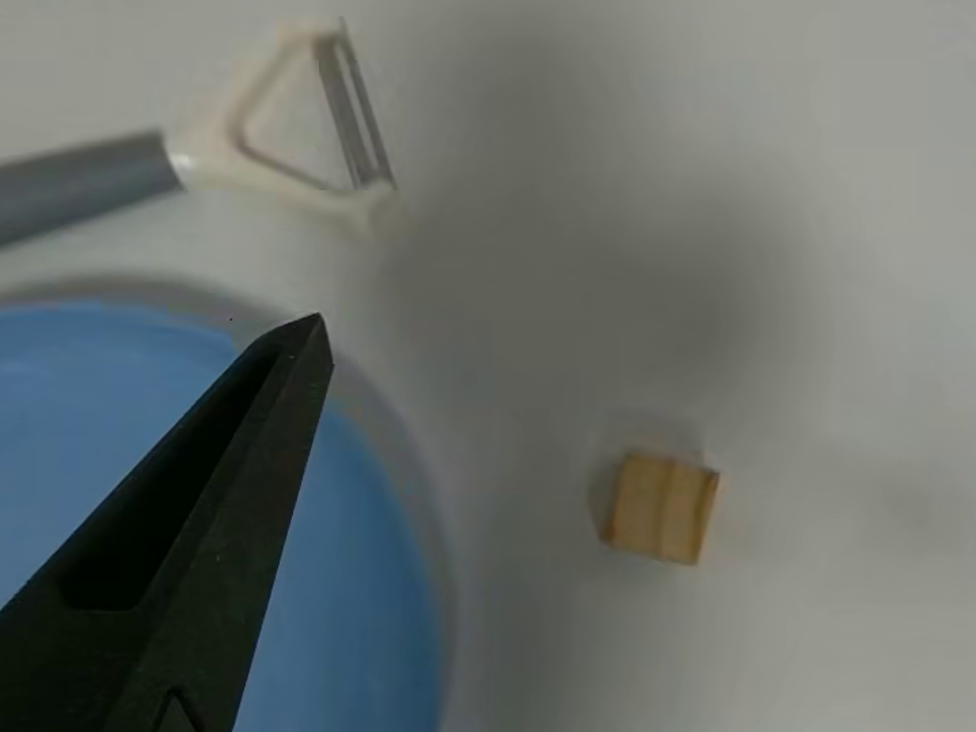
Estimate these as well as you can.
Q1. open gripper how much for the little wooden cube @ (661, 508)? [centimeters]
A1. 2.6 cm

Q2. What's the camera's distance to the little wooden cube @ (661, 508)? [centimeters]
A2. 22.8 cm

